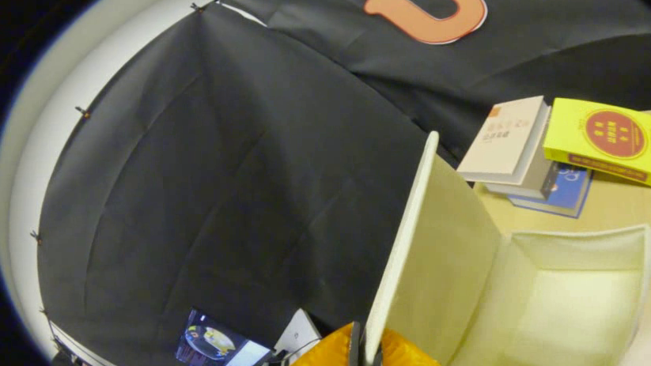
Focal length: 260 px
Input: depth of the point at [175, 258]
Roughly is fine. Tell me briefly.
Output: Maybe 78 cm.
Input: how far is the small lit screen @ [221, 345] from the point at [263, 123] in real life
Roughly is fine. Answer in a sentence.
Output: It's about 80 cm.
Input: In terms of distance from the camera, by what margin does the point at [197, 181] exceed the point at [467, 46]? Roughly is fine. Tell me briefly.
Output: About 27 cm.
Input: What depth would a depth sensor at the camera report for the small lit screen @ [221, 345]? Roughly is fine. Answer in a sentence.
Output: The depth is 54 cm.
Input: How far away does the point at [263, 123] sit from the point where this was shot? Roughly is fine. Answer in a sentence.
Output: I'd estimate 83 cm.
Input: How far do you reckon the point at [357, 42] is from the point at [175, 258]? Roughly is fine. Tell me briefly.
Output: ~107 cm
